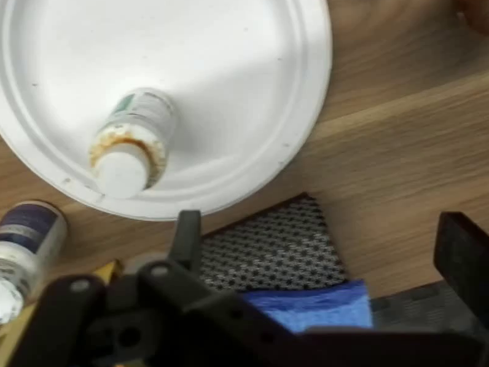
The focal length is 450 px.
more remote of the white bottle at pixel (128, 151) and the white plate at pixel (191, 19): white plate
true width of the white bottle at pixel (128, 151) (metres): 0.038
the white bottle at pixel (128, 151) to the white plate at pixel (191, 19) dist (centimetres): 10.9
